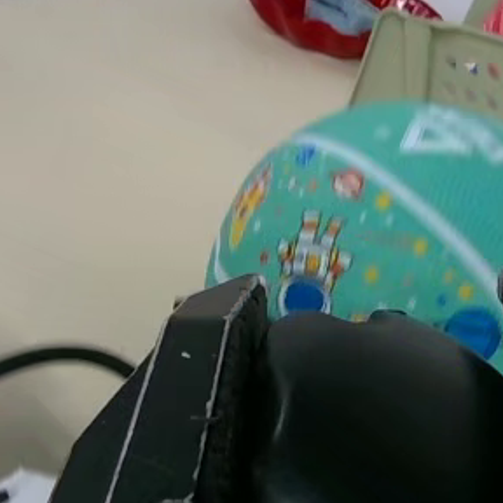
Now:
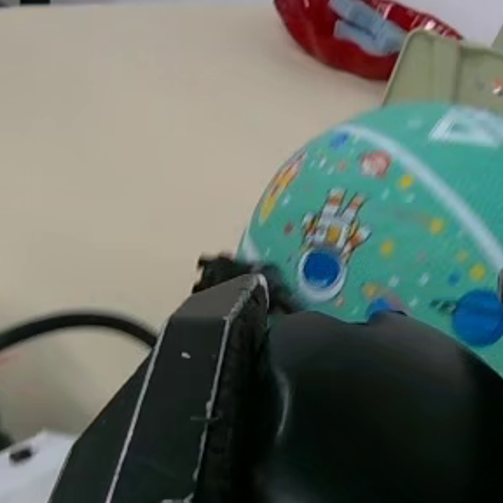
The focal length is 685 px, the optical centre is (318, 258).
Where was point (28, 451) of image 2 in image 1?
[6, 493]
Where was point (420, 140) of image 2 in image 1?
[391, 153]
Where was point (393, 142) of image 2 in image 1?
[364, 156]
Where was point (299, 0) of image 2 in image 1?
out of view
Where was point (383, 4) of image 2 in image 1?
out of view
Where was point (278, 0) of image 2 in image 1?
out of view
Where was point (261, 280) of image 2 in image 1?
on the gripper
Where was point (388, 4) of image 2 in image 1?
out of view
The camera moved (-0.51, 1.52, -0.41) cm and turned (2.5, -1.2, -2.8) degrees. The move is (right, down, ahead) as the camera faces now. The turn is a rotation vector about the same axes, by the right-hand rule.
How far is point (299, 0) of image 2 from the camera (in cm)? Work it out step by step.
In image 1: out of view, so can't triangulate
Depth ≈ 80.1 cm
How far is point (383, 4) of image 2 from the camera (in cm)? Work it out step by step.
In image 1: out of view, so can't triangulate
Depth ≈ 86.3 cm
